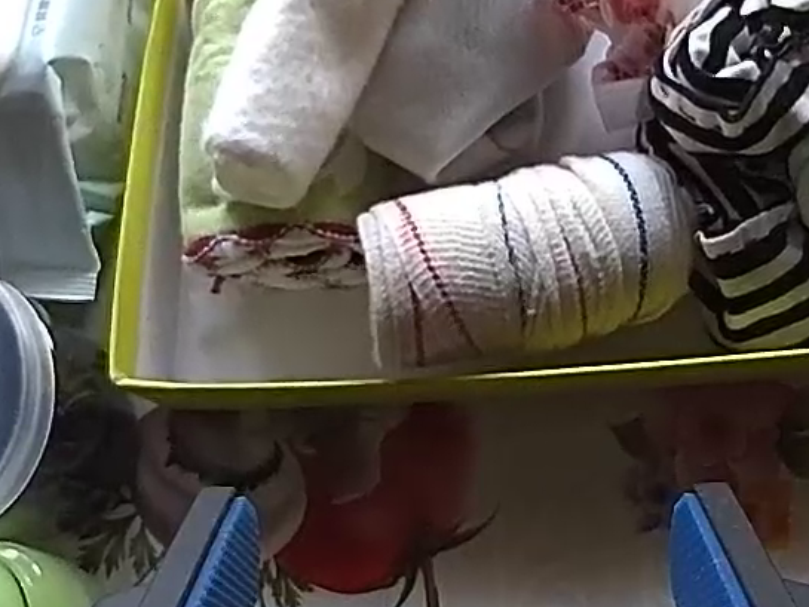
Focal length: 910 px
### If a wiper moved rightward across the whole photo, which would it pass later, the banded cloth roll @ (x=536, y=270) or the striped sock roll @ (x=759, y=107)?
The striped sock roll.

### If you slide a sheet of paper up over the printed photo from its bottom edge, which of the banded cloth roll @ (x=536, y=270) or the striped sock roll @ (x=759, y=107) gets hidden first?
The banded cloth roll.

### Suppose the banded cloth roll @ (x=536, y=270) is dragged straight away from the striped sock roll @ (x=759, y=107). Which way does it move in the camera's view, left or right?
Left.

### If a level laser beam moves downward across the image from its top, which of the banded cloth roll @ (x=536, y=270) or the striped sock roll @ (x=759, y=107) does it cross first?
The striped sock roll.

